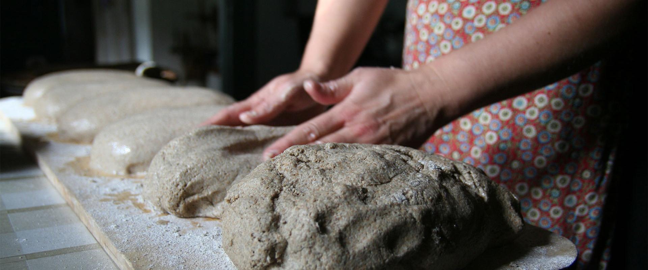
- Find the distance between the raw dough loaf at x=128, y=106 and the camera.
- Around 942 mm
